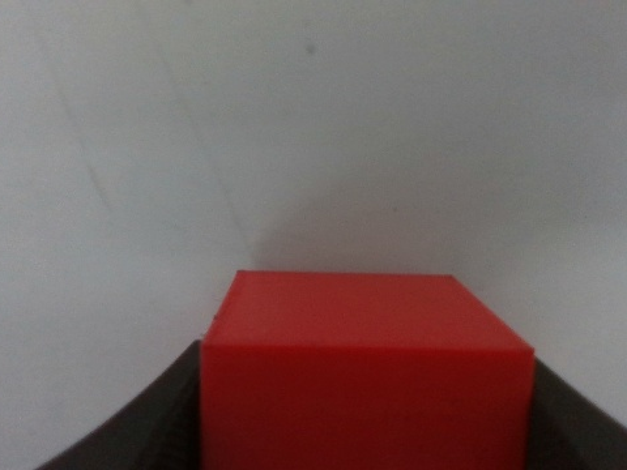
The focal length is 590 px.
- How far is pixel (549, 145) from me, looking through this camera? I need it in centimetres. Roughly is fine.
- Somewhere near 14 centimetres.
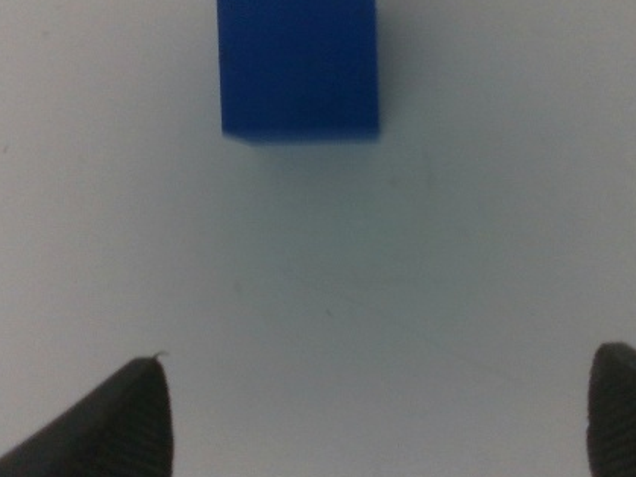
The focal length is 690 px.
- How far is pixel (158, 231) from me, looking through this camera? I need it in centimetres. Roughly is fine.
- Somewhere near 27 centimetres.
